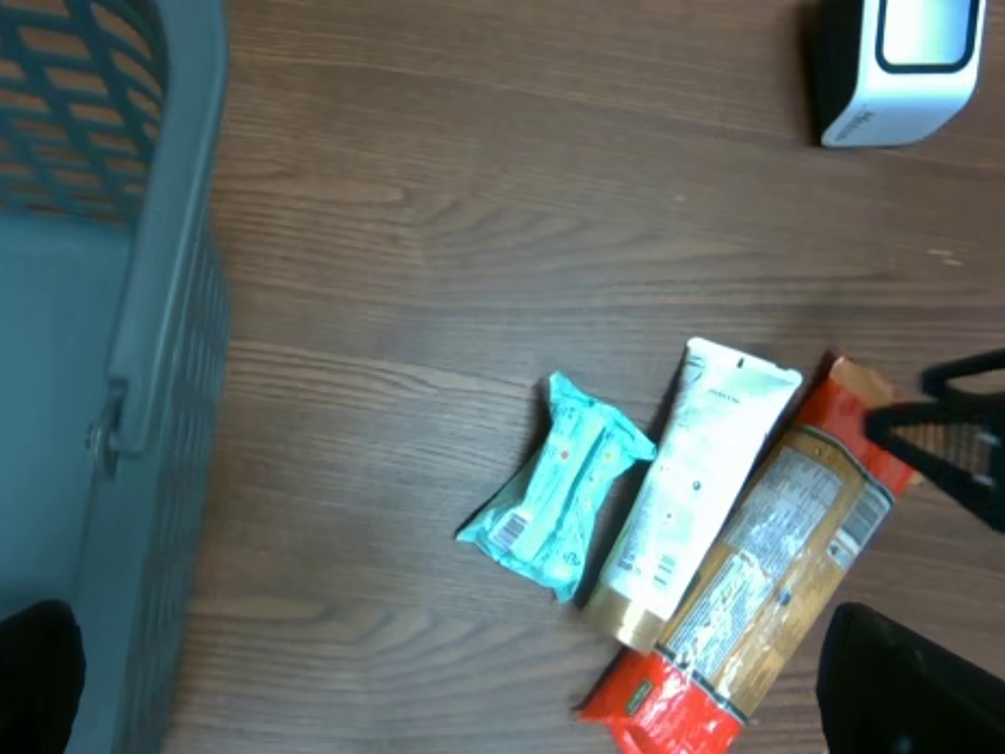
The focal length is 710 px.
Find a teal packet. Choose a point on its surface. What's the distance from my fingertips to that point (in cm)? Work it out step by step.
Where the fingertips would meet: at (434, 641), depth ≈ 9.5 cm
Teal packet: at (531, 527), depth ≈ 44.3 cm
Forward = object depth − fingertip depth = 44.3 − 9.5 = 34.8 cm
Right of the fingertips ≈ 5.7 cm
Down from the fingertips ≈ 5.1 cm
Straight-line distance = √(forward² + right² + down²) = √(34.8² + 5.7² + 5.1²) = 35.6 cm
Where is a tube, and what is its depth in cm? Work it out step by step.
Position in the image: (737, 388)
Opposite edges: (633, 649), (746, 356)
Apparent size = √((746 − 633)² + (649 − 356)²) = 314 px
Actual size ≈ 20.6 cm
Depth = focal length × actual size ÷ apparent size = 710 × 20.6 ÷ 314 = 46.6 cm
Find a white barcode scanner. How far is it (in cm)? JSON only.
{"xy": [897, 46], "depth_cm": 46.9}
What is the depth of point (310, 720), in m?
0.442
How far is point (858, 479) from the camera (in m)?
0.463
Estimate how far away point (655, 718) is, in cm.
42.9
